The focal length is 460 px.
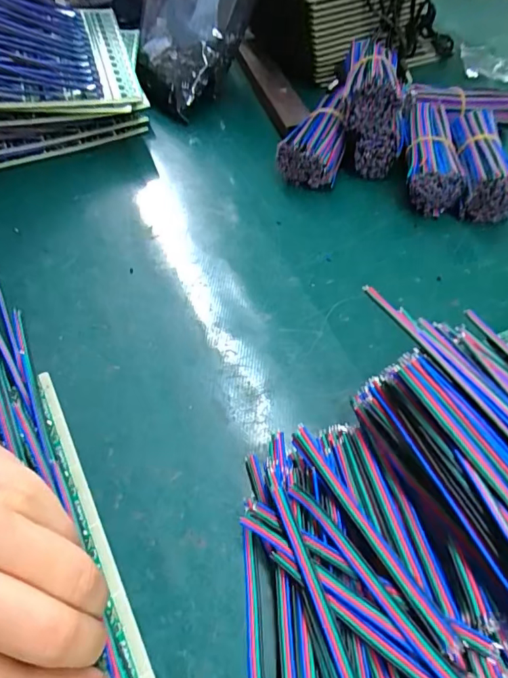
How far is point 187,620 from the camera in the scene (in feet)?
0.632

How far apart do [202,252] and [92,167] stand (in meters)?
0.159

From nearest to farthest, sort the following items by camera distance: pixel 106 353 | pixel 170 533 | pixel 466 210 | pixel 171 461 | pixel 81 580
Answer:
pixel 81 580 → pixel 170 533 → pixel 171 461 → pixel 106 353 → pixel 466 210

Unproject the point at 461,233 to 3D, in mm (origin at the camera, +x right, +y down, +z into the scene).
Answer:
(154, -78, 345)

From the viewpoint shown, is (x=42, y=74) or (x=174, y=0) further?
(x=174, y=0)

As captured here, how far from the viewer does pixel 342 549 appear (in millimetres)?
185

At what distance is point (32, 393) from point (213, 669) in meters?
0.162

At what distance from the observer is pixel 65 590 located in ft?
0.503

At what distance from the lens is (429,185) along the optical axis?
1.112 feet

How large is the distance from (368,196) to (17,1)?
0.361m

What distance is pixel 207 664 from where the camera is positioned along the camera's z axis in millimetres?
183

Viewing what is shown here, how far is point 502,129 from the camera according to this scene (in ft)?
1.420

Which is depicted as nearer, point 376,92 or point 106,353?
point 106,353

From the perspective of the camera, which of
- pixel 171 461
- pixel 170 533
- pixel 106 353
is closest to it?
pixel 170 533

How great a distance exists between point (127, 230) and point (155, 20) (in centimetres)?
36.8

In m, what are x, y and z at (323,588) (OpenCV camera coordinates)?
(0.027, 0.096, 0.180)

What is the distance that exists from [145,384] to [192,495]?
0.075 m

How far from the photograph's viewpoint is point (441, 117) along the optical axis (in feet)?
1.339

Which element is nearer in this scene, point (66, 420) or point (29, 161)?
point (66, 420)

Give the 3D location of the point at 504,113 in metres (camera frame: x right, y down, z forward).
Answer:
(0.227, -0.204, 0.421)

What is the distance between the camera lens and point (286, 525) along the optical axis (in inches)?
7.64

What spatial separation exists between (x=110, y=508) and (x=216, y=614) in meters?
0.070

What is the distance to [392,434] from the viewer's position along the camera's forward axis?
0.614 feet
